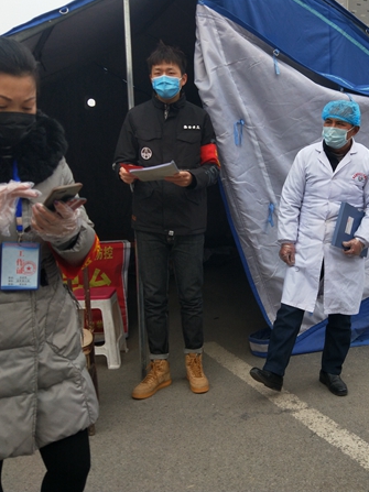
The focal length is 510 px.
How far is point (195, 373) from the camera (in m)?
2.695
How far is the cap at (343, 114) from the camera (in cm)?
274.0
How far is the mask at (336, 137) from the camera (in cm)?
266.0
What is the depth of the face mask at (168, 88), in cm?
250.0
